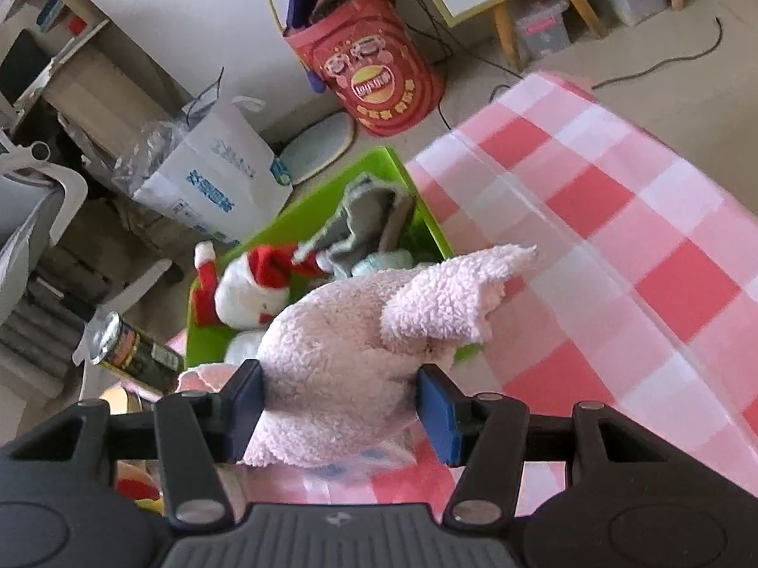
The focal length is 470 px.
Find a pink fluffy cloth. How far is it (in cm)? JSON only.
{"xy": [342, 356], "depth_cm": 12.6}
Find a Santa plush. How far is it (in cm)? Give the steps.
Location: (251, 293)
Edges: (256, 329), (259, 245)
Apparent size = sqrt((259 - 256)**2 + (329 - 245)**2) = 84 px
True size ~ 7.5 cm
Distance = focal length * true size / apparent size = 470 * 7.5 / 84 = 42.0 cm
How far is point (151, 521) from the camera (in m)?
0.053
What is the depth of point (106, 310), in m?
1.272
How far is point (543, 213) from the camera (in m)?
0.335
